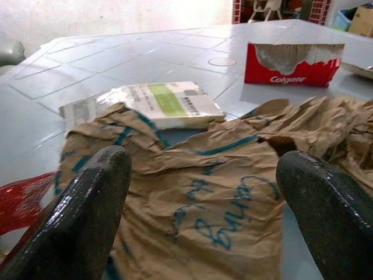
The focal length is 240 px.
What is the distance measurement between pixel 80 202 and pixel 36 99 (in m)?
0.290

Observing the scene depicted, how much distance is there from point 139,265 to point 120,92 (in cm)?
18.4

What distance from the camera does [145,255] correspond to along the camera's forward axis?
101mm

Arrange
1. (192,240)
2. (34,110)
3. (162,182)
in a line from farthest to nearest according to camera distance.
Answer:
(34,110), (162,182), (192,240)

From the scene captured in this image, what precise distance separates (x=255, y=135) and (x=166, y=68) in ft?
0.854

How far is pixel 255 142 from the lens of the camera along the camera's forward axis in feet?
0.486

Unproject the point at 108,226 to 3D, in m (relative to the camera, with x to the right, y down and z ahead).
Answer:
(-0.025, 0.028, 0.075)

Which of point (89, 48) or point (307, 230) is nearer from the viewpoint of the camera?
point (307, 230)

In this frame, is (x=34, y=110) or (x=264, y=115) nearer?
(x=264, y=115)

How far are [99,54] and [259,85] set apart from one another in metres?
0.330

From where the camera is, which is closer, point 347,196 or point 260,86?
point 347,196

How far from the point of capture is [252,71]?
0.308 m

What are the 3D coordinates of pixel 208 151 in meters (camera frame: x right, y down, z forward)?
(0.014, 0.007, 0.151)

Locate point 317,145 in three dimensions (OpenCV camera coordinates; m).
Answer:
(0.081, 0.004, 0.147)

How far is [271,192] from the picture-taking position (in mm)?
111

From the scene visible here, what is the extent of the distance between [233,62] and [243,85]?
3.95 inches

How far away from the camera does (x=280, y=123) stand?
0.188m

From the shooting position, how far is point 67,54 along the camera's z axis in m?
0.480

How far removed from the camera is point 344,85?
0.295 m

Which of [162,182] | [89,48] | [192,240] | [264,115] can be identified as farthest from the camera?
[89,48]

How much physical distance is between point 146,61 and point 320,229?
39.5 cm

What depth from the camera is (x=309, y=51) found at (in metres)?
0.281

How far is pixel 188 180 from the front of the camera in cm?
12.3
